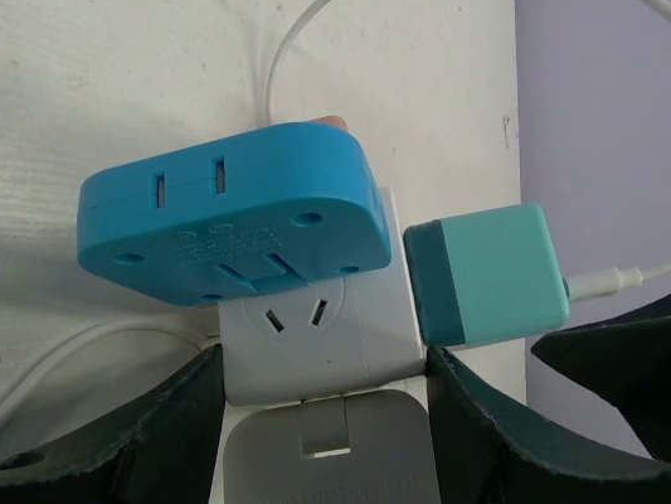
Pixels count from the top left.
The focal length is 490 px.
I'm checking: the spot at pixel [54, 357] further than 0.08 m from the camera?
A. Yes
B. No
A. Yes
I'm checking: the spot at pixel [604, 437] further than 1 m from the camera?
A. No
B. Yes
A. No
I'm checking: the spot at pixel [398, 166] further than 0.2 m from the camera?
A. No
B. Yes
B. Yes
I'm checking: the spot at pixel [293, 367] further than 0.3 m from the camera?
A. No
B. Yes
A. No
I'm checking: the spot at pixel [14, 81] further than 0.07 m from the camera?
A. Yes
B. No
A. Yes
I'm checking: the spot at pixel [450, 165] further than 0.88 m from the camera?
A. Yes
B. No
B. No
